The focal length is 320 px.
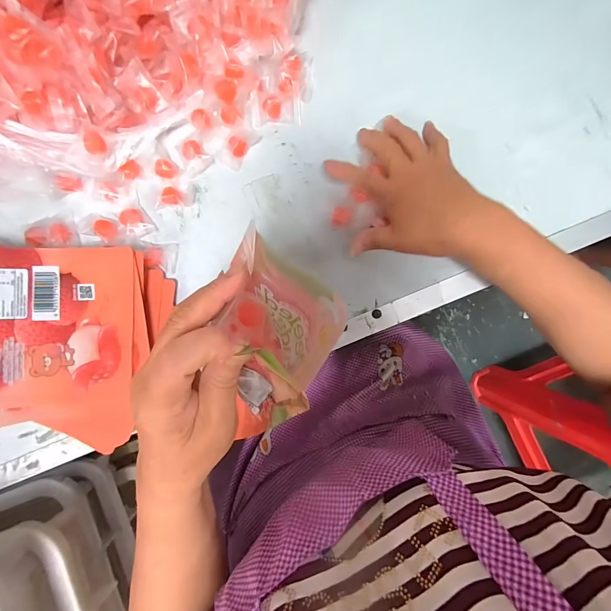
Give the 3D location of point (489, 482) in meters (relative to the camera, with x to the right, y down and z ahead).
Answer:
(0.128, 0.123, 0.223)

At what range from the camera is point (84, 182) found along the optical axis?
1.163 ft

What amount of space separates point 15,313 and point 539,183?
1.855 ft

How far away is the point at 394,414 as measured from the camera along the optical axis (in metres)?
0.38

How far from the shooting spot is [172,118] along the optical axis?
343 mm

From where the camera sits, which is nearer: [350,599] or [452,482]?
[350,599]

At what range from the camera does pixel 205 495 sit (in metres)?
0.26

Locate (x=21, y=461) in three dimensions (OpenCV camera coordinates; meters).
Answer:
(-0.318, 0.174, 0.358)

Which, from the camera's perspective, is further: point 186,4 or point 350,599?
point 186,4

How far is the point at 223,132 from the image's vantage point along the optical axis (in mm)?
352

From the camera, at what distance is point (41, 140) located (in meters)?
0.31

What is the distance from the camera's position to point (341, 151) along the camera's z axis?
357 mm

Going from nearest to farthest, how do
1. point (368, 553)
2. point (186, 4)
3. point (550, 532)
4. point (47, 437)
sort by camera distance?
point (550, 532) → point (368, 553) → point (186, 4) → point (47, 437)

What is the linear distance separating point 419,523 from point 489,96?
17.05 inches

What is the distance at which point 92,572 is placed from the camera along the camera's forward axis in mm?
389

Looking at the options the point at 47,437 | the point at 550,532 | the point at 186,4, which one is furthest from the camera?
the point at 47,437

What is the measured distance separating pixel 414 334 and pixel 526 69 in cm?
32.9

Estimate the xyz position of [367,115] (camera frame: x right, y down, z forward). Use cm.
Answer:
(7.1, -21.7, 36.4)

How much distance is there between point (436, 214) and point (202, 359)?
0.24 meters

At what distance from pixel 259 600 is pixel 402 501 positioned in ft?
0.36

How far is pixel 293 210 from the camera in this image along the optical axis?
1.169ft

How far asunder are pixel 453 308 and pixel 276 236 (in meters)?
0.81

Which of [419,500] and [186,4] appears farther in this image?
[186,4]
